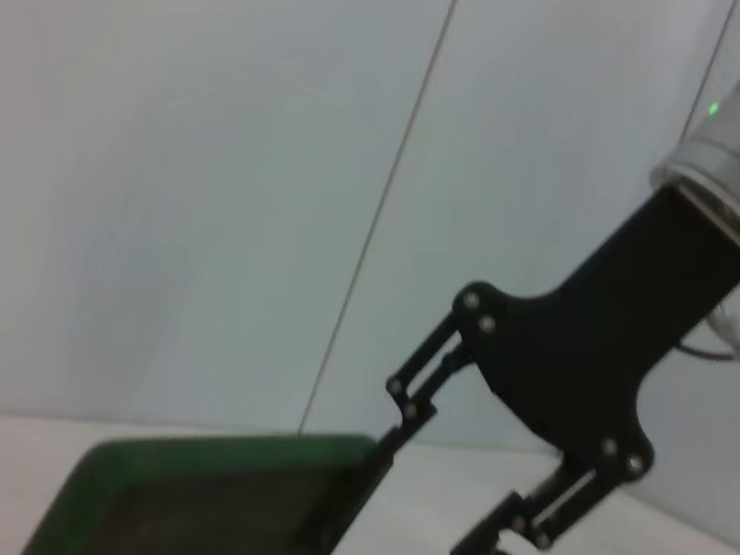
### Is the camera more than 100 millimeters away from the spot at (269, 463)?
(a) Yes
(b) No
(a) Yes

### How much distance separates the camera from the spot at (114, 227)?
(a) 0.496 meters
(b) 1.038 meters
(a) 0.496 meters

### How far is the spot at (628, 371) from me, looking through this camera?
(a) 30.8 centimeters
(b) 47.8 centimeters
(a) 30.8 centimeters

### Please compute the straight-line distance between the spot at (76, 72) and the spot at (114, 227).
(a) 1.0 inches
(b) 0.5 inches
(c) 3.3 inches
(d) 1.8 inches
(c) 3.3 inches

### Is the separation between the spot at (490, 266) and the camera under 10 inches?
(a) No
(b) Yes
(a) No

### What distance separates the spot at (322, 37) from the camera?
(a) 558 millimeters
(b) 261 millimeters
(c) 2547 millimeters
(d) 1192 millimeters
(a) 558 millimeters

